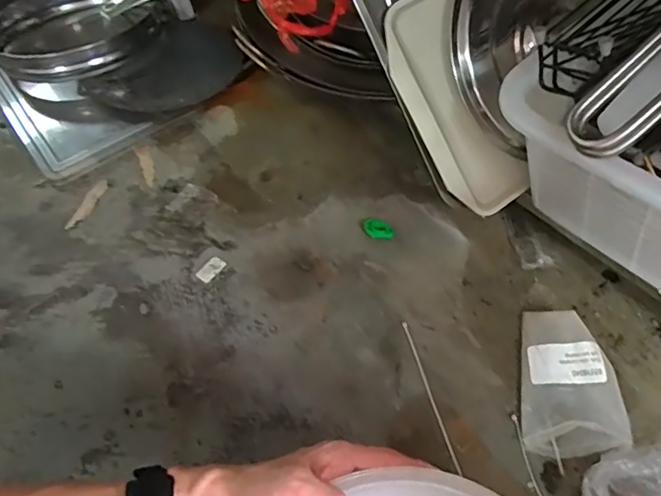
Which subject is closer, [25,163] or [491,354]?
[491,354]

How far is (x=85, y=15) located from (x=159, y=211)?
56.6 centimetres

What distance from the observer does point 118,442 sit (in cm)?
64.5

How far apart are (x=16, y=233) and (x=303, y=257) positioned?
1.475ft

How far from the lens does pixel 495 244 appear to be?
29.42 inches

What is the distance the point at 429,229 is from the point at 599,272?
0.806 ft

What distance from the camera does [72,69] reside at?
3.144 ft

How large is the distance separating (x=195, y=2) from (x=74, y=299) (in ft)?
2.361

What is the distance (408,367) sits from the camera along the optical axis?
0.663 m

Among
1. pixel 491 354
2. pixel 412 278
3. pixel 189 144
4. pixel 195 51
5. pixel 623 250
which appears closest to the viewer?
pixel 623 250

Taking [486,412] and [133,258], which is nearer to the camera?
[486,412]

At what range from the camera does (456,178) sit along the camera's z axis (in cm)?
69.5

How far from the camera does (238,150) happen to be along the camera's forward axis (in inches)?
35.68

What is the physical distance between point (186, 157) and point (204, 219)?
0.450 feet

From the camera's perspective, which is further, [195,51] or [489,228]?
[195,51]

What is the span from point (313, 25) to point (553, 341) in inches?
21.14

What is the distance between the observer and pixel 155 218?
2.767 feet

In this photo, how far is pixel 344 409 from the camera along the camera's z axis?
62.9cm

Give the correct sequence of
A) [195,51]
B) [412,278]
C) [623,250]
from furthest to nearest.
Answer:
[195,51]
[412,278]
[623,250]

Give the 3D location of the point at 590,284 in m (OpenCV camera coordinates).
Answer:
(0.360, 0.050, 0.702)

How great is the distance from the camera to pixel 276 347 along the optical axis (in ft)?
2.263

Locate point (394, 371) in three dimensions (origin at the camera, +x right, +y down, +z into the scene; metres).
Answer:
(0.081, 0.154, 0.661)

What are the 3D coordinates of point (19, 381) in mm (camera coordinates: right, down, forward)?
(-385, 165, 704)
